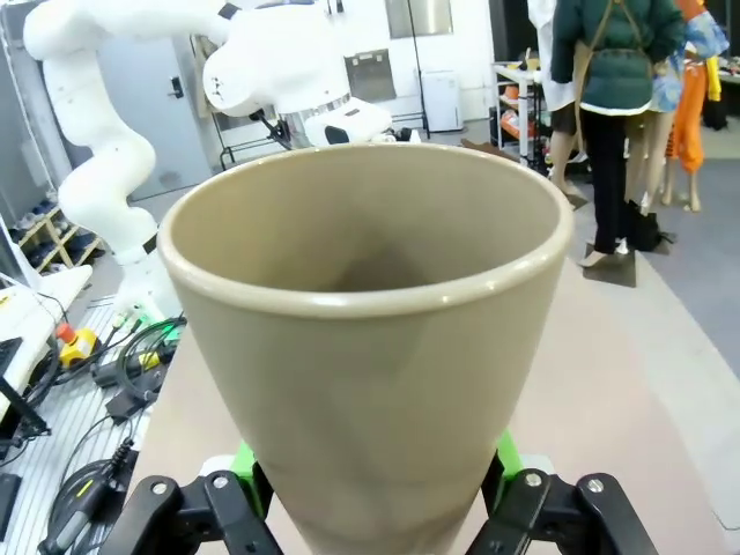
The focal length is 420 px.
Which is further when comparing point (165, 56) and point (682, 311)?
point (165, 56)

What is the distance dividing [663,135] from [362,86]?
2.750 meters

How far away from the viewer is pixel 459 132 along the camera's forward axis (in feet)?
12.516

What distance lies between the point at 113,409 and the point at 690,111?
9.676ft

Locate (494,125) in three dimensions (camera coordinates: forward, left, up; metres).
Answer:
(3.265, -1.038, 1.417)

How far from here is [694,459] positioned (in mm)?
1026

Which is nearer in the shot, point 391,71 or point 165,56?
point 165,56

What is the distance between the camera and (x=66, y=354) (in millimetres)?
739

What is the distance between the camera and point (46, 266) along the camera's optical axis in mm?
2434

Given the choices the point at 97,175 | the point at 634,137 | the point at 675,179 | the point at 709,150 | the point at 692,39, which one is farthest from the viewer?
the point at 709,150

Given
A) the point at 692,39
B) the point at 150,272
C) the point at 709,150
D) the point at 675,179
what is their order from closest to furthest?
the point at 150,272 → the point at 692,39 → the point at 675,179 → the point at 709,150

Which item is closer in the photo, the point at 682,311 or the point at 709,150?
the point at 682,311

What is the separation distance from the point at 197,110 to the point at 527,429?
155.42 inches

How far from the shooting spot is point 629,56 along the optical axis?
1.264m

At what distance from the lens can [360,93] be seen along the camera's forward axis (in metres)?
3.636

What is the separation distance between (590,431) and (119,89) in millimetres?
4311

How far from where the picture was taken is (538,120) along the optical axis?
2.577 meters

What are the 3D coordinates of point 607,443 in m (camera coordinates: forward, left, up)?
(0.346, -0.230, -0.146)

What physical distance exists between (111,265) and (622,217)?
338.0 centimetres

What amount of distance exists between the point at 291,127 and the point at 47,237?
10.128 ft

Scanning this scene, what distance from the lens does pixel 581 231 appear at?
214.0cm

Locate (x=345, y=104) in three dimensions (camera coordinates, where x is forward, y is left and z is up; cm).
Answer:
(43.9, 2.9, 21.1)

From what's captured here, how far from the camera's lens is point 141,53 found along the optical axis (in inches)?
115.81
